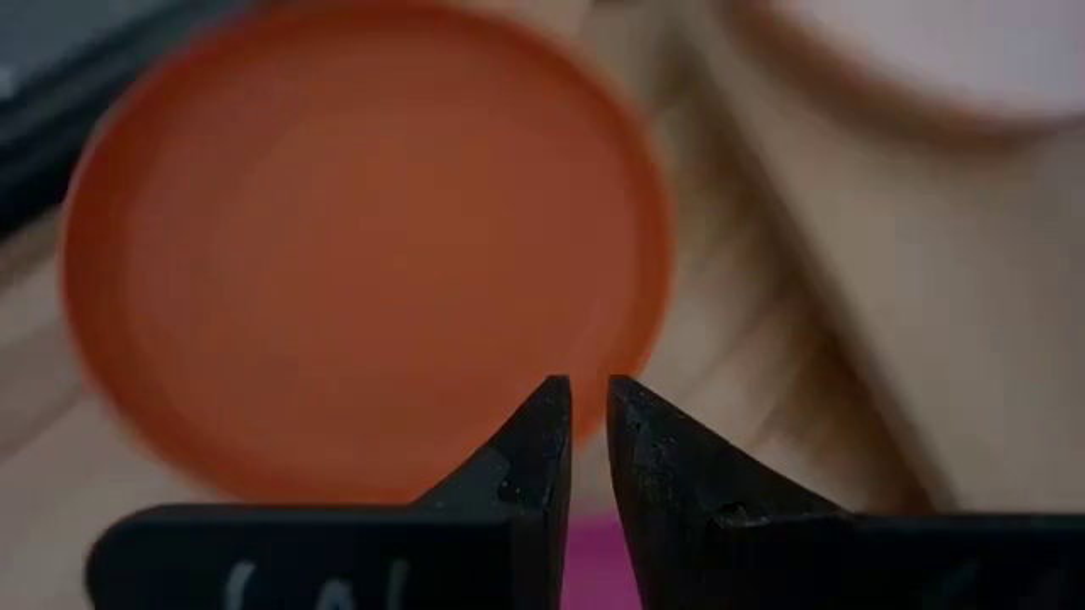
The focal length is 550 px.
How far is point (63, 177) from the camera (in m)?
0.190
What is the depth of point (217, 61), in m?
0.191
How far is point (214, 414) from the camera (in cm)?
17.1
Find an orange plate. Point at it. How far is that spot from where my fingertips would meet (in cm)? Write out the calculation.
Where the fingertips would meet: at (597, 406), depth ≈ 11.0 cm
Orange plate: at (358, 238), depth ≈ 19.6 cm
Ahead = object depth − fingertip depth = 19.6 − 11.0 = 8.6 cm
Right of the fingertips ≈ -7.7 cm
Down from the fingertips ≈ -4.5 cm
Distance = √(ahead² + right² + down²) = √(8.6² + (-7.7)² + (-4.5)²) = 12.4 cm
